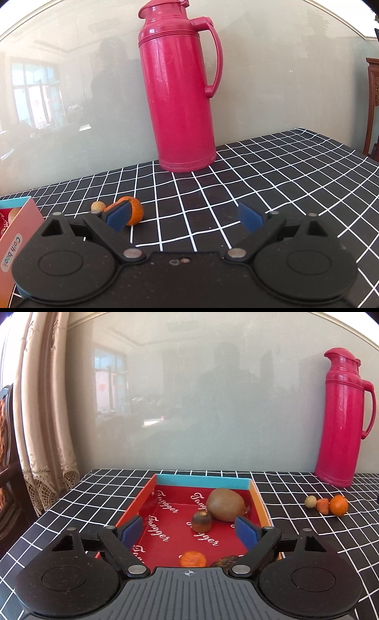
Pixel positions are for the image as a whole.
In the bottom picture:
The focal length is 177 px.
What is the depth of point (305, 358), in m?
0.35
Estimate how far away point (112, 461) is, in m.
0.55
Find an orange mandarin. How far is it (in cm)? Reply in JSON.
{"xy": [338, 505], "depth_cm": 24.4}
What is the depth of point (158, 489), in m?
0.32
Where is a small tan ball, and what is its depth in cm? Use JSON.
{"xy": [310, 501], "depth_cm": 28.3}
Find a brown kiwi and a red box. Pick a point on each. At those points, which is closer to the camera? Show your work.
Brown kiwi: pixel (225, 507), depth: about 25.7 cm
Red box: pixel (259, 503), depth: about 22.7 cm
Compare the depths: 22.7 < 25.7
Closer: red box
